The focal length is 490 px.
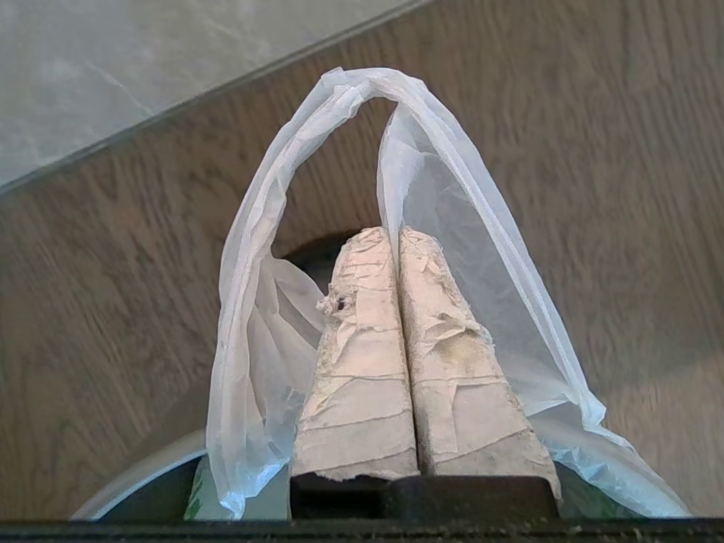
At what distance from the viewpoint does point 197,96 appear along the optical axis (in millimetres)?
385

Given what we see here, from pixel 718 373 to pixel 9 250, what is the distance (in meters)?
0.62

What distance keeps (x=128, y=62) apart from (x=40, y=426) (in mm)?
320

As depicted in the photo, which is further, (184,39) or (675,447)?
(675,447)

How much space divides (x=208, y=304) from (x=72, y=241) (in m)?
0.12

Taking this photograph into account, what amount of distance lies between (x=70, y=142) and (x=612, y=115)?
17.46 inches

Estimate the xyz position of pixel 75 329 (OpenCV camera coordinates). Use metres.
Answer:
(-0.245, 0.050, 0.406)

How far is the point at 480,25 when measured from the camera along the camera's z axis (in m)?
0.39

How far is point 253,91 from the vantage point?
1.269 ft

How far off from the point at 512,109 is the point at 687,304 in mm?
231

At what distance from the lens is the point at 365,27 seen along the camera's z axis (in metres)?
0.39

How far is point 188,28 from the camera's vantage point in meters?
0.38

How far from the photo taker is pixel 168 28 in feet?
1.24

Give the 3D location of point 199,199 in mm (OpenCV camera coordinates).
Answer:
(-134, -59, 397)

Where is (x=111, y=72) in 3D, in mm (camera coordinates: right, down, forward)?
(-199, -157, 380)

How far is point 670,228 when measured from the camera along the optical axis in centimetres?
42.2

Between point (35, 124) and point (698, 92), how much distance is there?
21.36 inches

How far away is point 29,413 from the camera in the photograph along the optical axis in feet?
1.36

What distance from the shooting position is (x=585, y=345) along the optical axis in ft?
1.42
